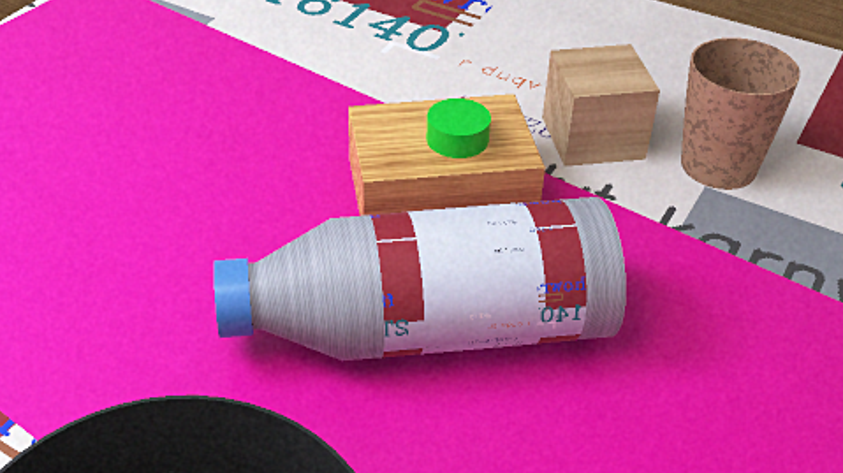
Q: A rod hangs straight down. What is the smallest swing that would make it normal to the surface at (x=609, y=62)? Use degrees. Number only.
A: 0
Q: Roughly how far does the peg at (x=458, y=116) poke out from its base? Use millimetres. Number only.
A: 13
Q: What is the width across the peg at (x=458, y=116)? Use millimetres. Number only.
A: 29
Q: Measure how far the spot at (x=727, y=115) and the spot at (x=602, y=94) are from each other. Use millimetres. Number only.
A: 56
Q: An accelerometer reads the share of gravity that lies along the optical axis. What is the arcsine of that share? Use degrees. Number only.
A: 42
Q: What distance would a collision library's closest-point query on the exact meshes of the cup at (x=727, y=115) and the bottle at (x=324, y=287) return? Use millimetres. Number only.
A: 86
